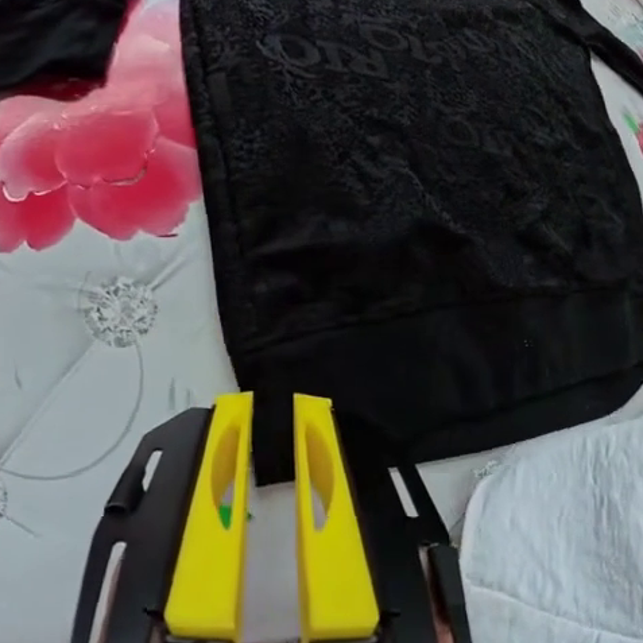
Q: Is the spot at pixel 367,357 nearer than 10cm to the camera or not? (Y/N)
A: N
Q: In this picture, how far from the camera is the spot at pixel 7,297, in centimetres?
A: ~13.7cm
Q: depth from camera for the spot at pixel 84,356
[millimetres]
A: ~148mm
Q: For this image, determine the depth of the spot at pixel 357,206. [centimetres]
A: ~20.2cm
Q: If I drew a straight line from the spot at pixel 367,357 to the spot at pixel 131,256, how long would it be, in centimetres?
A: ~12.5cm
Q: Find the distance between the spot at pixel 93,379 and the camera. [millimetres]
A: ~148mm
